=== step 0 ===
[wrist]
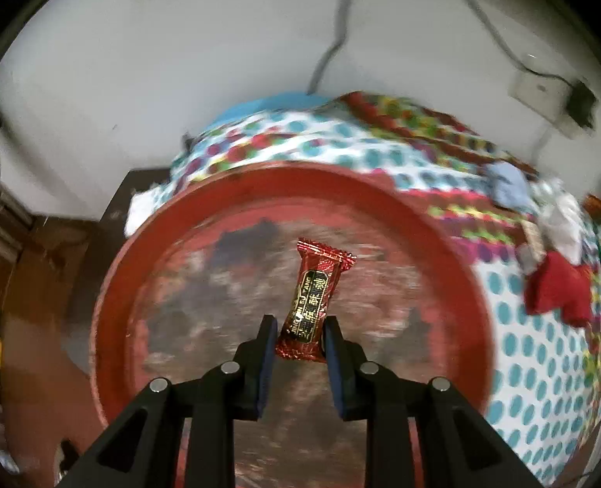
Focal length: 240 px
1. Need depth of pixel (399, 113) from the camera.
273mm.
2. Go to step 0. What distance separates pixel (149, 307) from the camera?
178mm.
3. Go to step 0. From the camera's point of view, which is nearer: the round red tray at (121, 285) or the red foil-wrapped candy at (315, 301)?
The red foil-wrapped candy.
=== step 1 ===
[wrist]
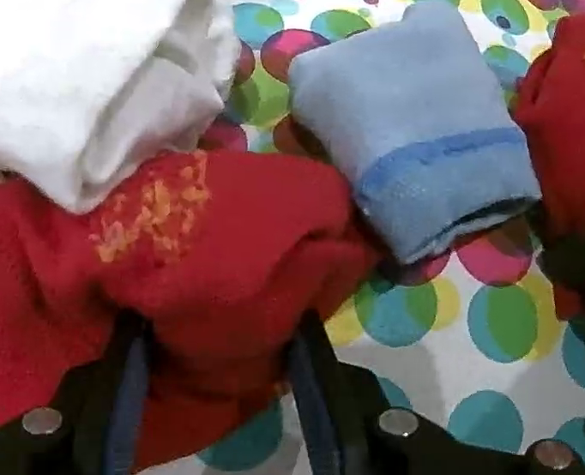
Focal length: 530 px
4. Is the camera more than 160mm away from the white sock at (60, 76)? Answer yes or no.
No.
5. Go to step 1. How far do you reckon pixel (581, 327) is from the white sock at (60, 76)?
156mm.
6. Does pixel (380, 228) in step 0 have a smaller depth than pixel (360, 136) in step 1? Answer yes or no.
No.
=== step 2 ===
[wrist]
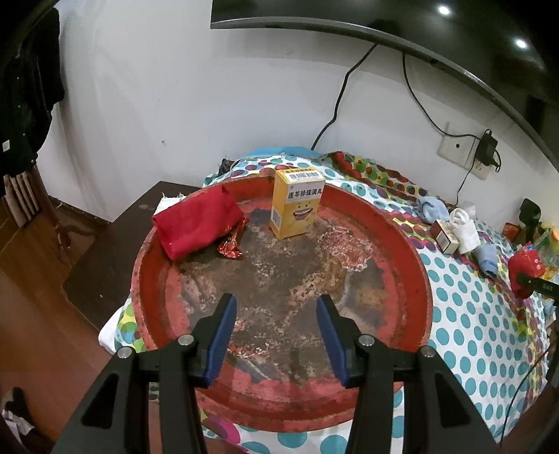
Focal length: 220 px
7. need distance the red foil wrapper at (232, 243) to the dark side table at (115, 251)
371mm.
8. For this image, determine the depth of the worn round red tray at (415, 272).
215mm.
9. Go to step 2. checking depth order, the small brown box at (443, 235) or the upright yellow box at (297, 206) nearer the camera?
The upright yellow box.
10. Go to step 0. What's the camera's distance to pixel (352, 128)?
258mm.
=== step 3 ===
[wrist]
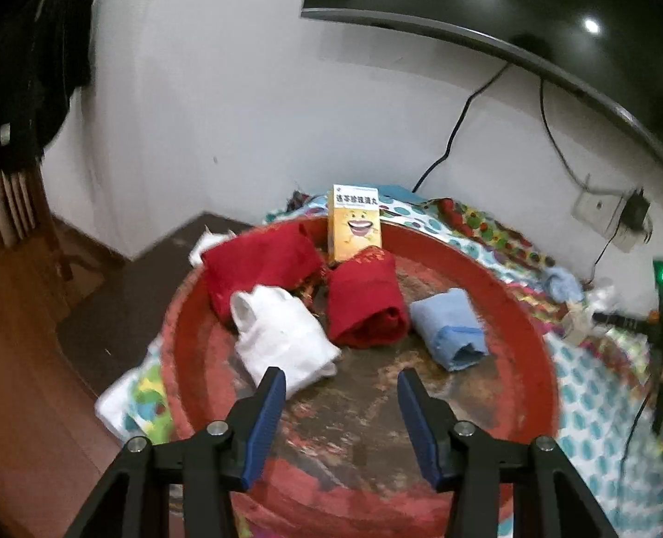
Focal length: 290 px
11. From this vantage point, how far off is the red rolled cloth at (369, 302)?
207mm.
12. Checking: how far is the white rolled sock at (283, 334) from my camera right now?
168mm.
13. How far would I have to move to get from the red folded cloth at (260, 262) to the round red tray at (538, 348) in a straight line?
262mm.
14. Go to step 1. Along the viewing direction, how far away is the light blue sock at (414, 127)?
122mm.
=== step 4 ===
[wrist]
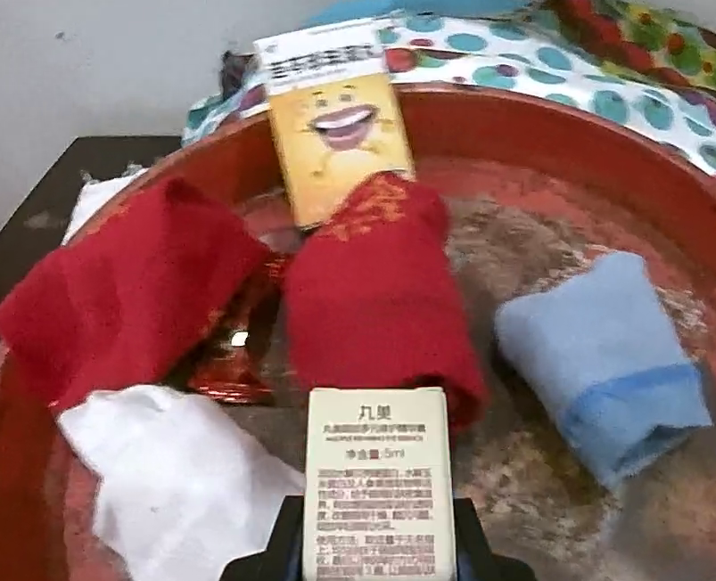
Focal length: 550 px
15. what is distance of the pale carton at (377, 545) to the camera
91mm.
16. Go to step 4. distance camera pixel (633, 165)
218mm.
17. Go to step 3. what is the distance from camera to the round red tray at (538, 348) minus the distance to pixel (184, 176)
-445mm.
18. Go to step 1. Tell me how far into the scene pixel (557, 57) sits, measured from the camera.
146mm.
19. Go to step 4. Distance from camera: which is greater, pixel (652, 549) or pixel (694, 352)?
Pixel (694, 352).
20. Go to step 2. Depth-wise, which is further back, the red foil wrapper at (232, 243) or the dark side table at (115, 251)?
The dark side table.
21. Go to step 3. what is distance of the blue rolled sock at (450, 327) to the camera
201mm.
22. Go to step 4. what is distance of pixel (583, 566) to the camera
145mm.
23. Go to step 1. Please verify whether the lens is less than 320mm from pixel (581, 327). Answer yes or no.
Yes.
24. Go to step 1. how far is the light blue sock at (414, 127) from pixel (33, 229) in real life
89mm.
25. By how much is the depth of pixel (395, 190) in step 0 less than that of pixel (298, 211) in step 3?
229mm.
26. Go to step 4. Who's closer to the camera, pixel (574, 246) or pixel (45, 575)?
Pixel (45, 575).
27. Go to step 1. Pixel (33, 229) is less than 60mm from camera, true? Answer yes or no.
No.
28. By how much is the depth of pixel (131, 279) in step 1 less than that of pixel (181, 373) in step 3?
57mm.
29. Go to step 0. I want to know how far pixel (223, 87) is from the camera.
294mm.
